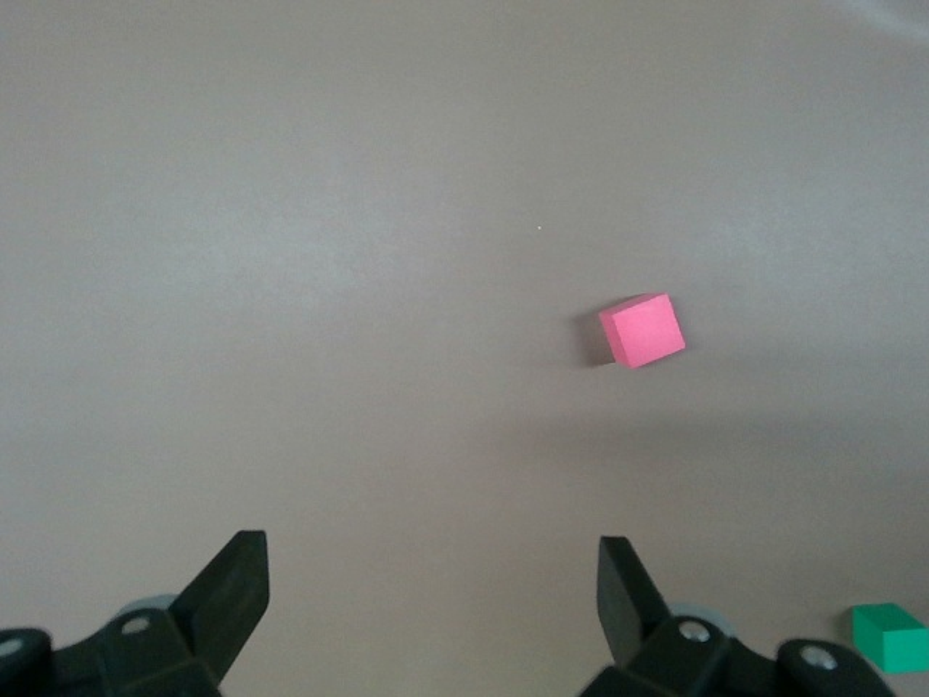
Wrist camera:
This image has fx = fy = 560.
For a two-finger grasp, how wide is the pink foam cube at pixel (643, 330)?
7.0cm
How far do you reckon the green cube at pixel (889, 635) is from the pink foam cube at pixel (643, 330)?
43.6cm
